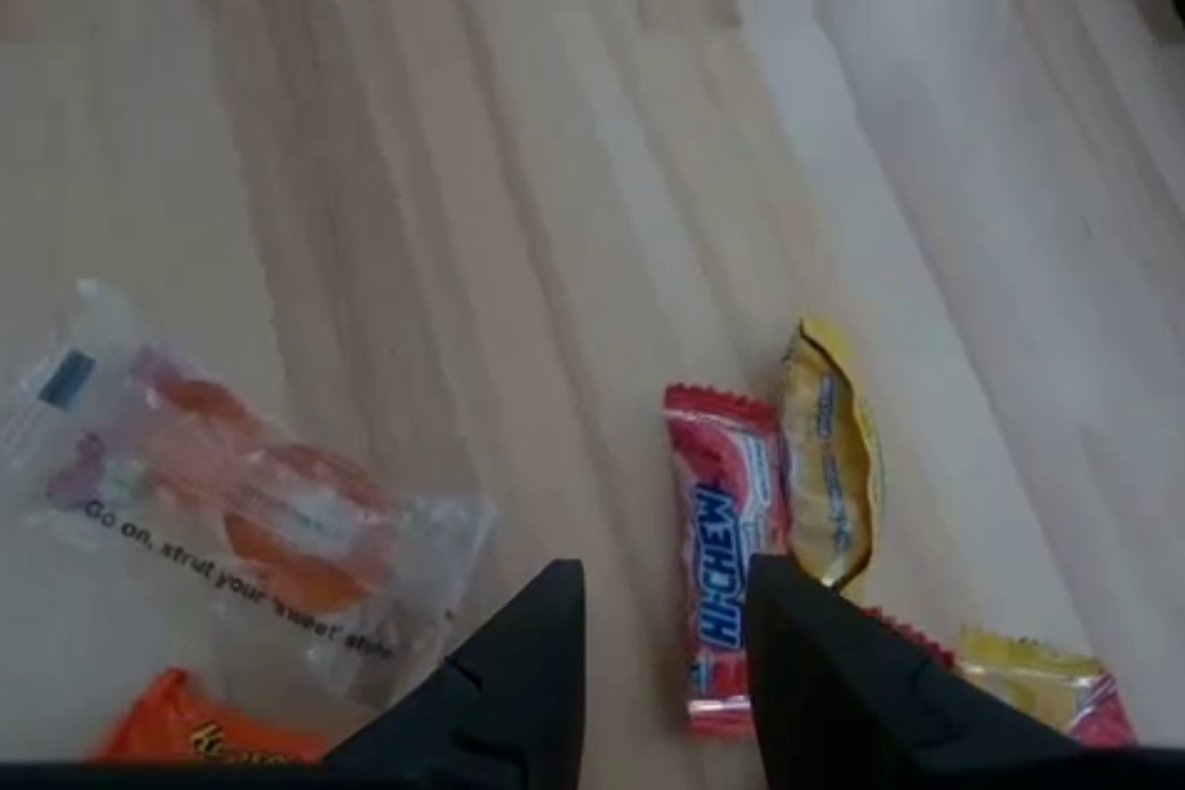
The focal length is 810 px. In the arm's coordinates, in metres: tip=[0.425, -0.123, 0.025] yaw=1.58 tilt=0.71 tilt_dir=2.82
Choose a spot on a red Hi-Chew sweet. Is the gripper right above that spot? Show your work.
Red Hi-Chew sweet: pixel (719, 423)
Going straight down, the gripper lands at: (579, 613)
Gap right in the picture ≈ 0.024 m
Gap up in the picture ≈ 0.034 m
Picture right, in the arm's axes = (cos(yaw), sin(yaw)) = (cos(1.58), sin(1.58)) = (-0.009, 1.000)
Picture up, in the arm's axes = (-sin(yaw), cos(yaw)) = (-1.000, -0.009)
Move = gap right * picture right + gap up * picture up = 0.024 * (-0.009, 1.000) + 0.034 * (-1.000, -0.009) = (-0.034, 0.024) m
Goal = tip + move = (0.425, -0.123) + (-0.034, 0.024) = (0.391, -0.099) m
Distance to move = sqrt((-0.034)^2 + 0.024^2) = 0.042 m
Lined up (within 0.02 m)? 0.042 >= 0.02, so no
